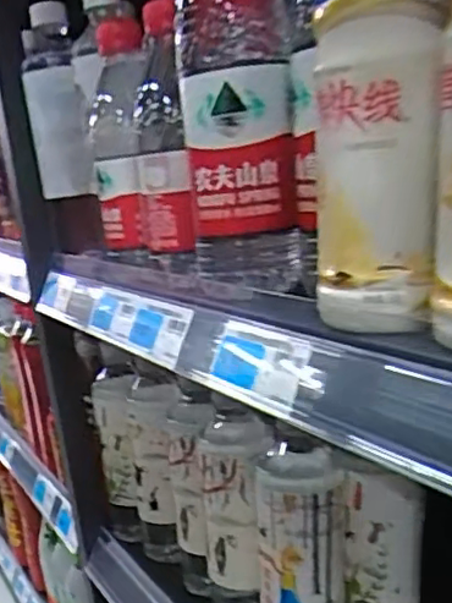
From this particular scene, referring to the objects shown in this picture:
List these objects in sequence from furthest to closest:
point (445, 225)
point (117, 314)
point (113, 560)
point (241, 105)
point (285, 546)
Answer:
point (113, 560)
point (117, 314)
point (285, 546)
point (241, 105)
point (445, 225)

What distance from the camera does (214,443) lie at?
21.93 inches

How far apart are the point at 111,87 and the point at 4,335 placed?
570 millimetres

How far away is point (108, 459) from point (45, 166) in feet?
0.928

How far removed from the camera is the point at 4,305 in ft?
3.357

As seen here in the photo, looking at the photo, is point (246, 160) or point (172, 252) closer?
point (246, 160)

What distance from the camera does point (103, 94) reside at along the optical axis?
0.583m

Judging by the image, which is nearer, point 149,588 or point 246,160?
point 246,160

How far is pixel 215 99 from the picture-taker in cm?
41.8

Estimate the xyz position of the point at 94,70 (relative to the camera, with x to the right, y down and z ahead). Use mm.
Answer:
(-100, -166, 569)

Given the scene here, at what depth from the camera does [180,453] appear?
1.936 feet

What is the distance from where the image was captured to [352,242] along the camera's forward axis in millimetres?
333

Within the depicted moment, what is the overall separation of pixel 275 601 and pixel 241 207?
27.2cm

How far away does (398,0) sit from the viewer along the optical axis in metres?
0.300

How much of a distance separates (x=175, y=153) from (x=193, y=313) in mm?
102

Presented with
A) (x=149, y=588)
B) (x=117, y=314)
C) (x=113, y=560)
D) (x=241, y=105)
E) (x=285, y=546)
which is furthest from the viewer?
(x=113, y=560)

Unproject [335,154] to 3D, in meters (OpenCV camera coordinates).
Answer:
(0.046, -0.060, 0.333)

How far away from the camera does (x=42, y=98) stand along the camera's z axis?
0.626m

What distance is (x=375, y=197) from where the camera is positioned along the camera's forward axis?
0.320m

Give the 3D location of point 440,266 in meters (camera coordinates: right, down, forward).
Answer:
(0.082, -0.011, 0.292)

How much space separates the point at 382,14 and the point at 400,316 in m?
0.116

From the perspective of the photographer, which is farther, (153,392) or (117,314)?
(153,392)

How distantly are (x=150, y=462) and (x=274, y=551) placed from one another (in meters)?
0.205
